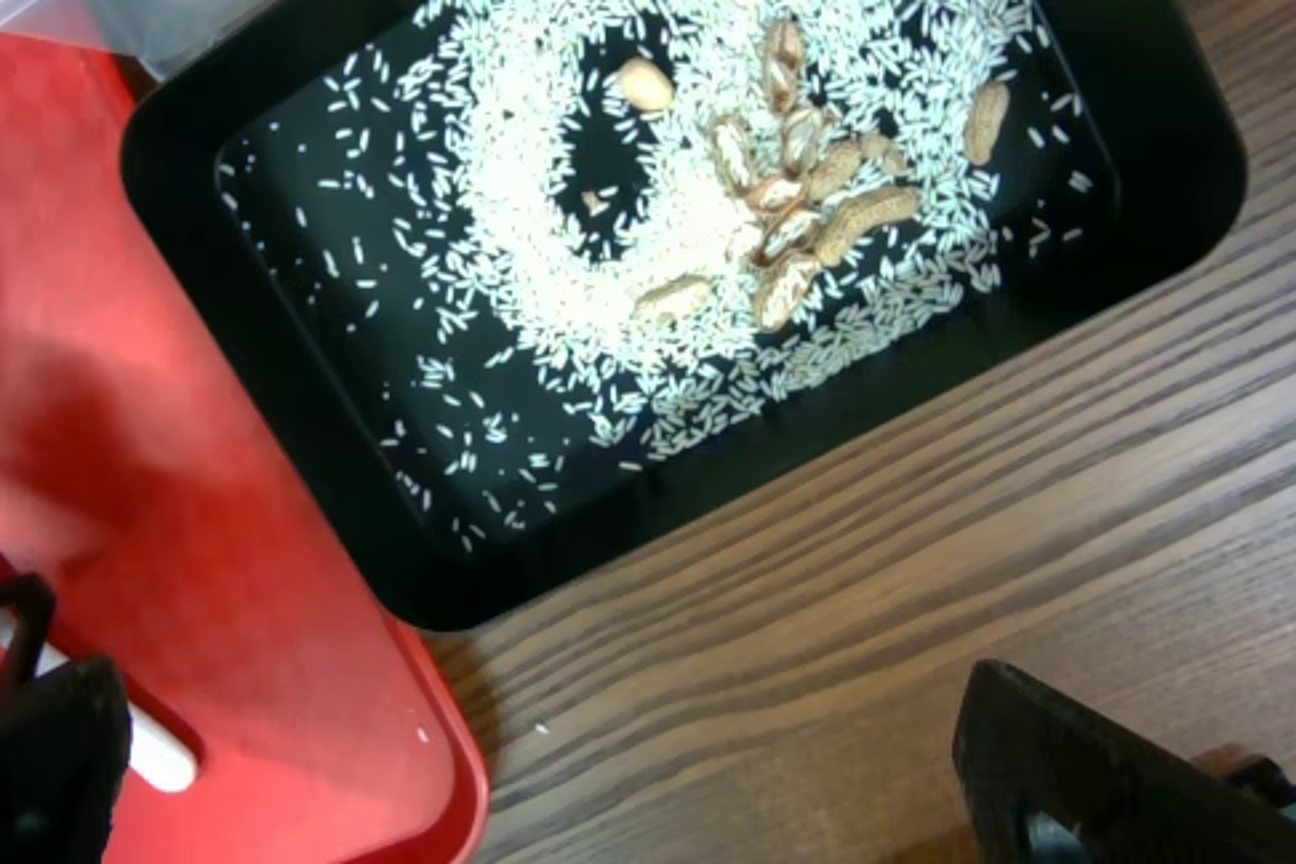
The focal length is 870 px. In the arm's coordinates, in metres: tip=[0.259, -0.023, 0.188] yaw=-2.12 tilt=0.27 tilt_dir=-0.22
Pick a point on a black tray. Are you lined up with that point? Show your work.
Black tray: pixel (1169, 148)
Where the gripper would land: (595, 386)
Gap right in the picture ≈ 0.159 m
Gap up in the picture ≈ 0.075 m
Picture right, in the arm's axes = (cos(yaw), sin(yaw)) = (cos(-2.12), sin(-2.12)) = (-0.522, -0.853)
Picture up, in the arm's axes = (-sin(yaw), cos(yaw)) = (0.853, -0.522)
Move = gap right * picture right + gap up * picture up = 0.159 * (-0.522, -0.853) + 0.075 * (0.853, -0.522) = (-0.019, -0.175) m
Target = tip + move = (0.259, -0.023) + (-0.019, -0.175) = (0.240, -0.198) m
Length of the move = sqrt((-0.019)^2 + (-0.175)^2) = 0.176 m
Lined up (within 0.02 m)? 0.176 >= 0.02, so no
